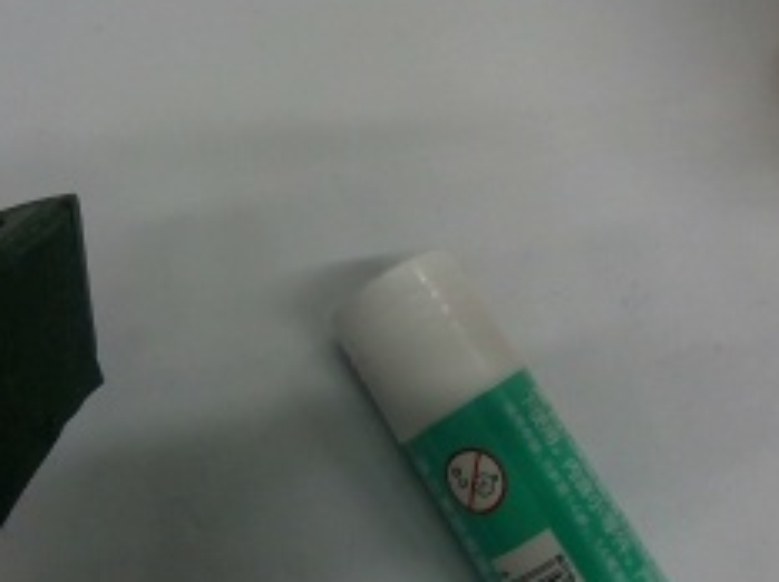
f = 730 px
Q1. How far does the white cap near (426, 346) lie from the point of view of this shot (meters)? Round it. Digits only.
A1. 0.12

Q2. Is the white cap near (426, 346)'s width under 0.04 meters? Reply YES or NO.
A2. YES

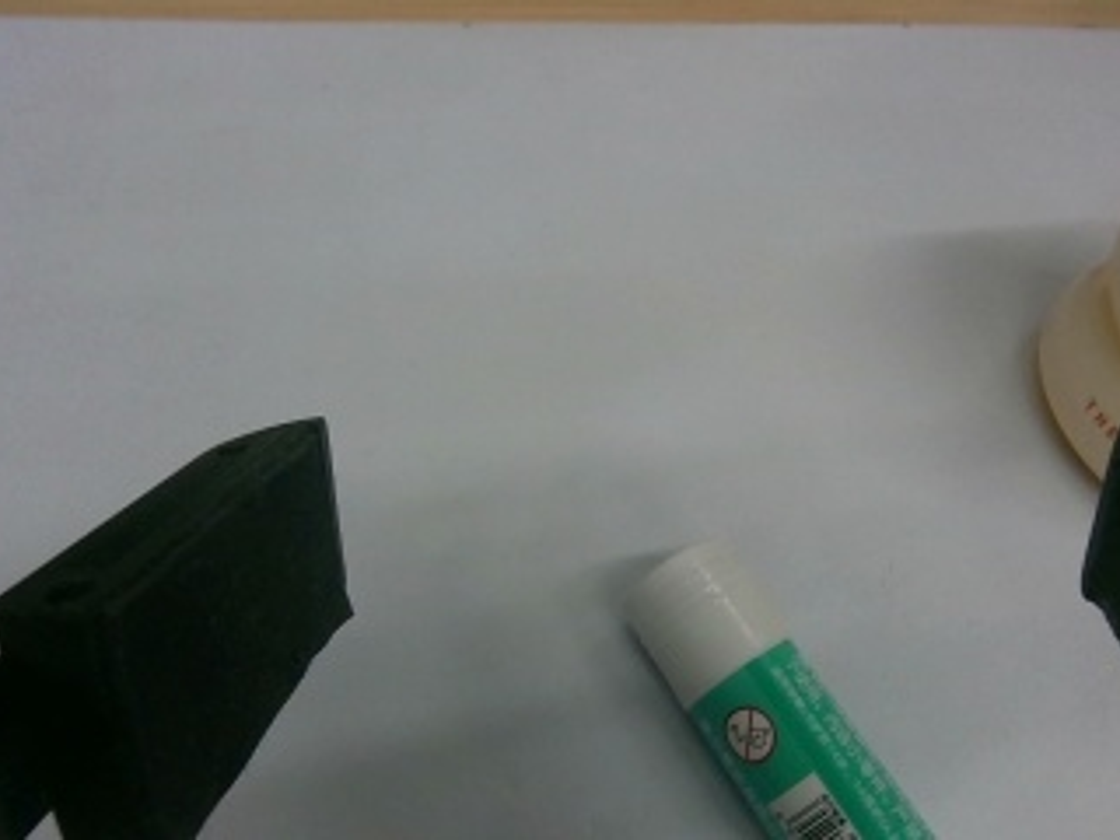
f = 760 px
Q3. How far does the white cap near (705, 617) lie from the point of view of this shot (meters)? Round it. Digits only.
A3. 0.15

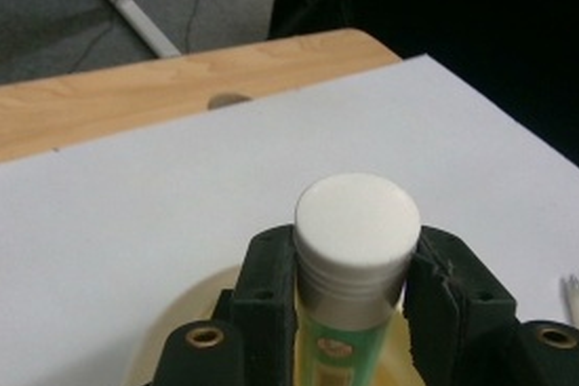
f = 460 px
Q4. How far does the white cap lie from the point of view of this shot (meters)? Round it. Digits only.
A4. 0.09

